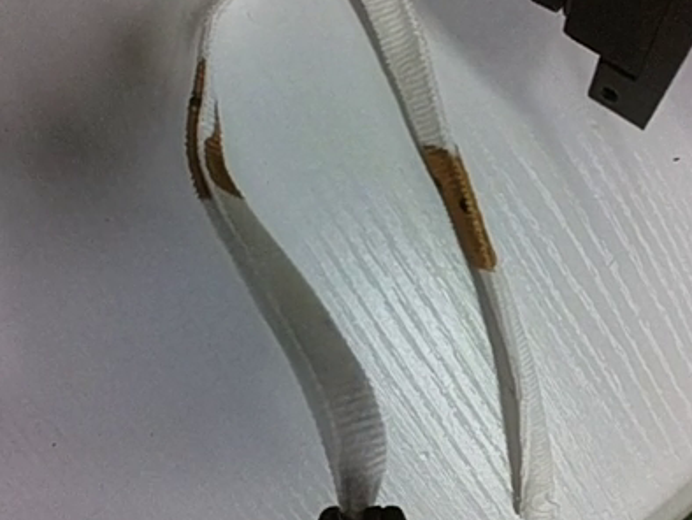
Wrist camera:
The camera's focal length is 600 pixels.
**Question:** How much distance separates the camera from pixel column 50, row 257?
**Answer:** 13.4 centimetres

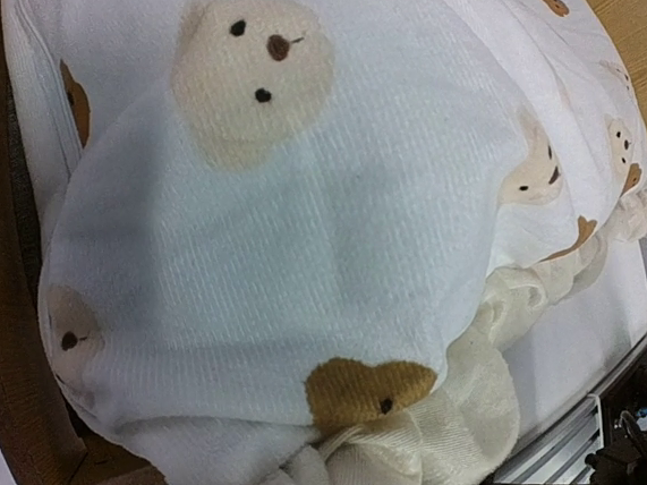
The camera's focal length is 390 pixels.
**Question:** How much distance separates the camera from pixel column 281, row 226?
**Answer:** 7.1 centimetres

